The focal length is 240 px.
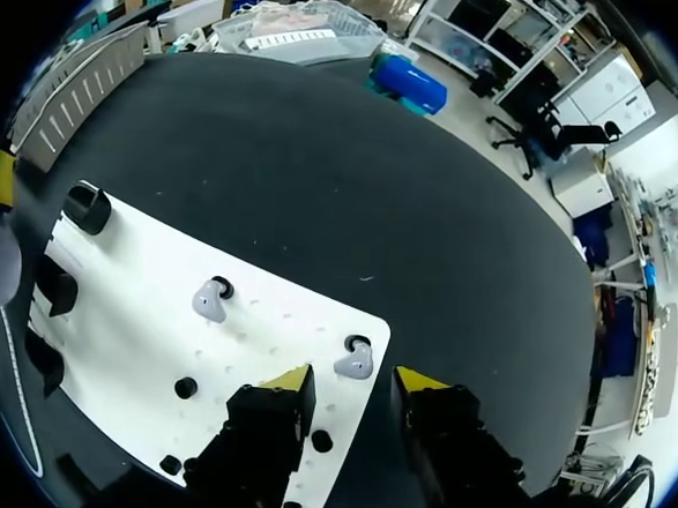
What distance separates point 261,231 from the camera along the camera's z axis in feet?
0.493

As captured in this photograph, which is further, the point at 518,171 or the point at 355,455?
the point at 518,171

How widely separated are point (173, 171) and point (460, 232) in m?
0.237

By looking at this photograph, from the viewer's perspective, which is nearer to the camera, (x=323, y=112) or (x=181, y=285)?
(x=181, y=285)

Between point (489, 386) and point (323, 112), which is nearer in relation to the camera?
point (489, 386)

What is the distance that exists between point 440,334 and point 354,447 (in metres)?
0.099

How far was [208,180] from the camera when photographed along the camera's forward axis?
0.502ft

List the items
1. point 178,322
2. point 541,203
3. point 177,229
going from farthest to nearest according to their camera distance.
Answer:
point 541,203 > point 177,229 > point 178,322

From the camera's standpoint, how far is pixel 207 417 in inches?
3.90

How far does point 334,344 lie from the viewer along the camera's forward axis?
13.0 centimetres

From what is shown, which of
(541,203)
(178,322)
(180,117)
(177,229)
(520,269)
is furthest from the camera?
(541,203)

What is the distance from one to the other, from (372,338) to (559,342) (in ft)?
0.826

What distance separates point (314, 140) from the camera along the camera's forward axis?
183 millimetres

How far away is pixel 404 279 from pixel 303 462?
0.136m

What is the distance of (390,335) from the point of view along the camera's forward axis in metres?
0.147

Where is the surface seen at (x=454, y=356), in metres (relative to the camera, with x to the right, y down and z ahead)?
(0.084, 0.074, 0.152)

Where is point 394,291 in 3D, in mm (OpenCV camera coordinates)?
(37, 25, 157)

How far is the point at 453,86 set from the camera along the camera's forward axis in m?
1.809

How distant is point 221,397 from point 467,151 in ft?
1.020

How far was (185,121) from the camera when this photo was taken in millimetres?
166

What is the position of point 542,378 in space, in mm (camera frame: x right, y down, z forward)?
(215, 127, 165)

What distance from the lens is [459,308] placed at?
0.540 ft

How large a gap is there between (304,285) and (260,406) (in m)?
0.083
